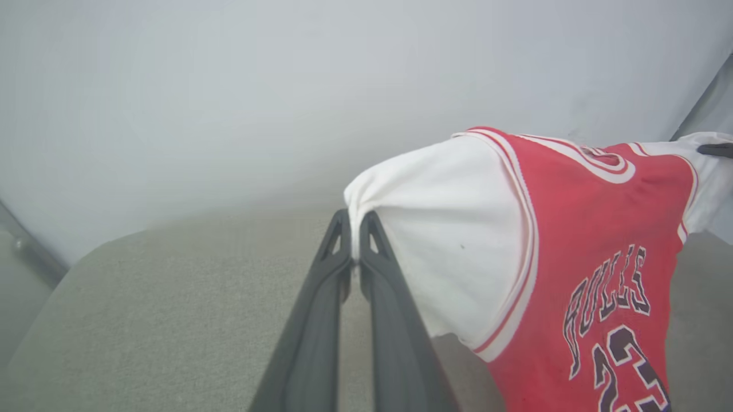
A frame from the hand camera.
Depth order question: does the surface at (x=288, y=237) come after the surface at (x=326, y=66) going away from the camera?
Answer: no
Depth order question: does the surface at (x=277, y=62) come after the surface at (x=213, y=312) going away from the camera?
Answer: yes
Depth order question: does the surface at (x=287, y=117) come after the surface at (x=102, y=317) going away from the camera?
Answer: yes
